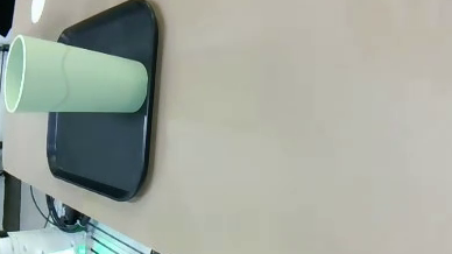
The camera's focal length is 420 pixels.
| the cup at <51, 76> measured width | 7.2 cm |
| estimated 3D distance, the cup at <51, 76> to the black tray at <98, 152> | 20.5 cm |
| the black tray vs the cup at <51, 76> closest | the cup |
